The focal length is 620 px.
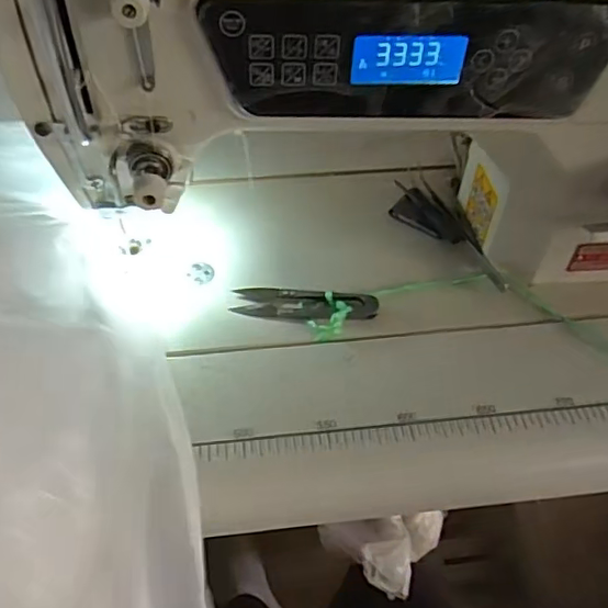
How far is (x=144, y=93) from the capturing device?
0.308 metres

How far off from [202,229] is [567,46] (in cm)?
28.1

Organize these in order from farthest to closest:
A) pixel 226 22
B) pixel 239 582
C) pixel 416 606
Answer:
1. pixel 239 582
2. pixel 416 606
3. pixel 226 22

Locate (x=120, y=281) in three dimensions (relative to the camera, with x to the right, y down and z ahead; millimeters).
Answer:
(-127, -16, 426)

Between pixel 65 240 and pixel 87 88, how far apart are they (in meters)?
0.088

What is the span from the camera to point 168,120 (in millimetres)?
326

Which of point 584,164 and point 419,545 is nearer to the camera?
point 584,164

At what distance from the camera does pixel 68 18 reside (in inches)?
11.24

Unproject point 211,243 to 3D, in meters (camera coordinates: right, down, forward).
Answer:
(-0.071, -0.047, 0.471)

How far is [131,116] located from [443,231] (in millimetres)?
253

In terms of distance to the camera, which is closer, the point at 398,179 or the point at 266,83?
the point at 266,83

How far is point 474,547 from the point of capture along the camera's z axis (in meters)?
0.915

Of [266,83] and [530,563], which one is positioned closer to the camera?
[266,83]

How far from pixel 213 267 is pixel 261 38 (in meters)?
0.195

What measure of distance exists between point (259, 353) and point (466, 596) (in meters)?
0.684

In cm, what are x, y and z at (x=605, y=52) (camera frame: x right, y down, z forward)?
(15.1, -12.6, 30.9)

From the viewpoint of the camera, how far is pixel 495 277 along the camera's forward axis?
0.437m

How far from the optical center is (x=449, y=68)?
31.4 centimetres

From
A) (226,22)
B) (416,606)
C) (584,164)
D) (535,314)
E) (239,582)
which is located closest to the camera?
(226,22)

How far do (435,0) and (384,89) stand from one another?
1.87 inches

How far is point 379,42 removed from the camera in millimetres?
304

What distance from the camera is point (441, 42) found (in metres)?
0.305

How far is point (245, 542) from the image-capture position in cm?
83.1
